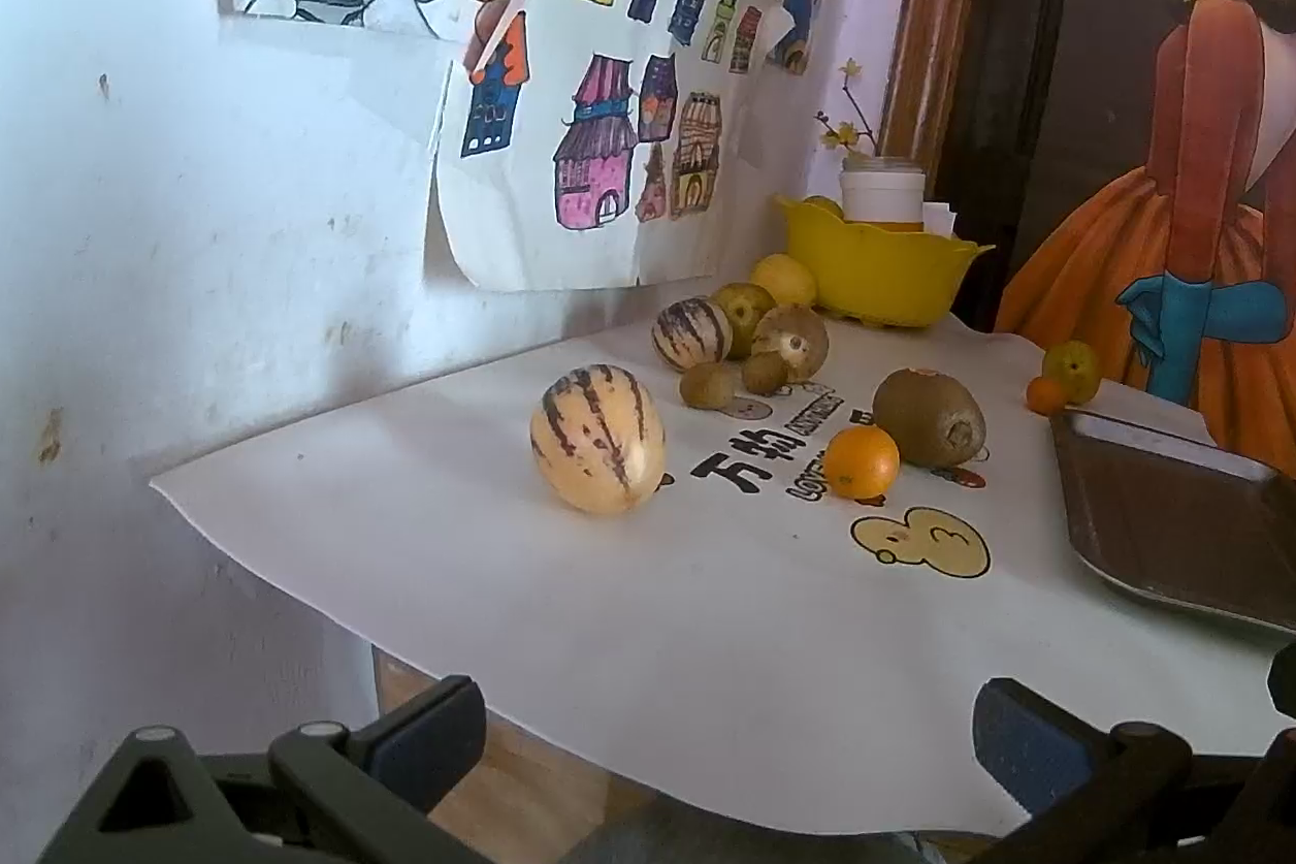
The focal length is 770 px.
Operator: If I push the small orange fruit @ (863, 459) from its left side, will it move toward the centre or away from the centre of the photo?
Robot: away from the centre
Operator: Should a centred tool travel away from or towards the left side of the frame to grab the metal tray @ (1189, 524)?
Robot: away from
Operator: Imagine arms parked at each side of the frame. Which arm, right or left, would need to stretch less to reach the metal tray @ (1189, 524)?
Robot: right
